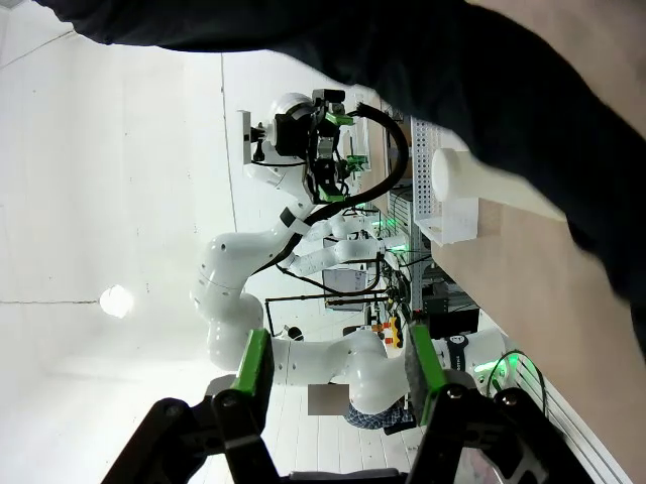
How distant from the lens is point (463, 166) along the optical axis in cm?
28.1

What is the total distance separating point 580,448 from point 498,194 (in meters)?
0.549

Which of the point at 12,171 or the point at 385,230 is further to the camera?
the point at 12,171

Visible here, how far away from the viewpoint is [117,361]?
4.146 meters

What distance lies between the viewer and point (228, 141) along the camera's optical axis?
4292 mm

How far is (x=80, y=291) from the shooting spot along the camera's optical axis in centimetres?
444.2

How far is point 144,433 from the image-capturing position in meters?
0.084

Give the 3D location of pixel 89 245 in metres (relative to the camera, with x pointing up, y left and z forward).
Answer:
(0.025, 3.257, 4.369)

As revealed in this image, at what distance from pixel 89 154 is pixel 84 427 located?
3.401 meters

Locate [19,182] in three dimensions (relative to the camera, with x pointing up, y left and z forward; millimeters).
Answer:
(908, 4228, 3771)

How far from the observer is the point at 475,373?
77.1cm

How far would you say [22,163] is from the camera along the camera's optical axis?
3770 mm

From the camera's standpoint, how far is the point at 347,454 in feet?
9.170

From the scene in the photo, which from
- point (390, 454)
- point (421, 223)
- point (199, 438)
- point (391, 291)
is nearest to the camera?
point (199, 438)

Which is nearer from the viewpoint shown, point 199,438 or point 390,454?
point 199,438

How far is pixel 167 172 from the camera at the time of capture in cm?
431.0

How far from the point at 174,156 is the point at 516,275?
4.508m

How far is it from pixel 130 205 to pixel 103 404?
254.7cm

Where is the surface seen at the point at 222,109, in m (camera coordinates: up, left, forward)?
(1.700, 1.254, 4.189)

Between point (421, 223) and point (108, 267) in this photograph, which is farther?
point (108, 267)

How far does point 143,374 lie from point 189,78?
12.205 ft

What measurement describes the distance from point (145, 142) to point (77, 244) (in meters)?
1.751

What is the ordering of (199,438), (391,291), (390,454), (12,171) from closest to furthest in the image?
(199,438) → (391,291) → (390,454) → (12,171)
